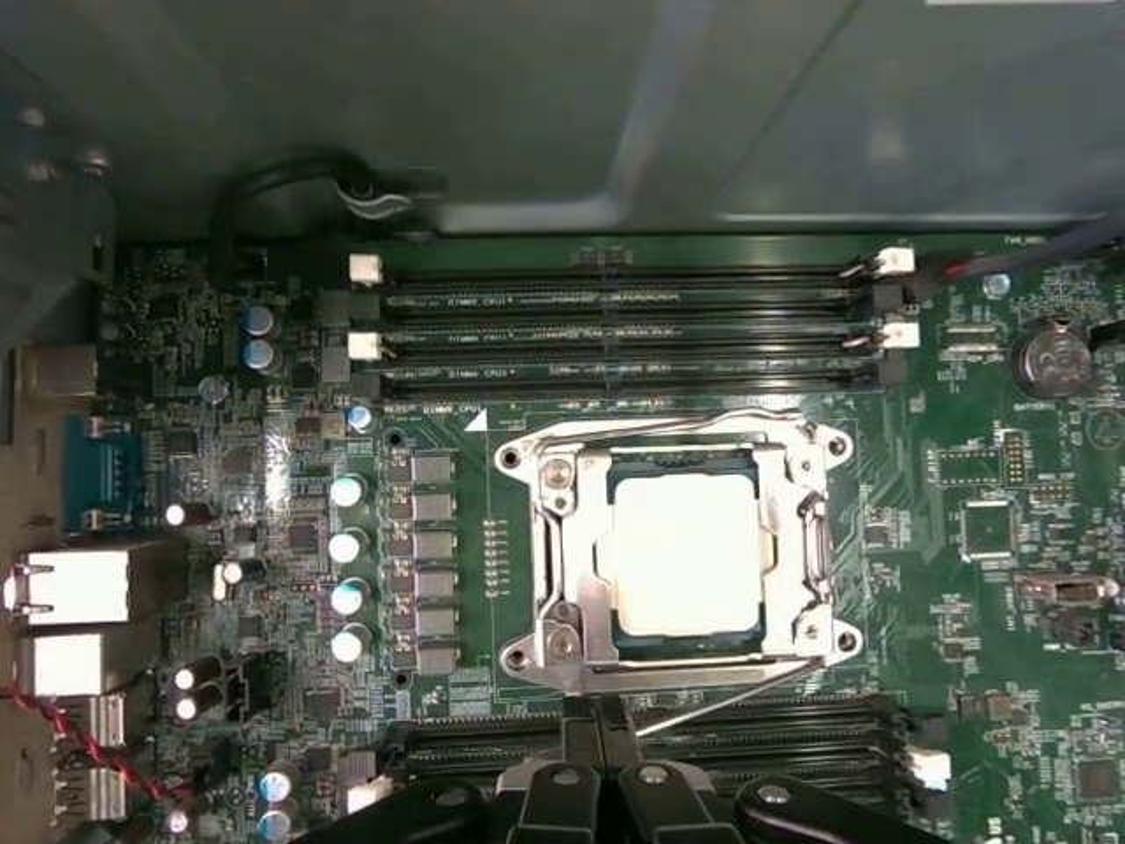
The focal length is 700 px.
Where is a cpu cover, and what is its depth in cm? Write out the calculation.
Pixel: (807, 544)
Edge pixels: (534, 557), (829, 543)
Size in the image = √((829 − 534)² + (557 − 543)²) = 295 px
True size ≈ 8.2 cm
Distance from the camera = focal length × true size ÷ size in the image = 700 × 8.2 ÷ 295 = 19.5 cm
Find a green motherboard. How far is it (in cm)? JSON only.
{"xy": [176, 350], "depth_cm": 19.1}
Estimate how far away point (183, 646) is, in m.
0.187
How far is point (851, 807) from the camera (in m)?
0.100
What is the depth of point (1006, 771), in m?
0.199
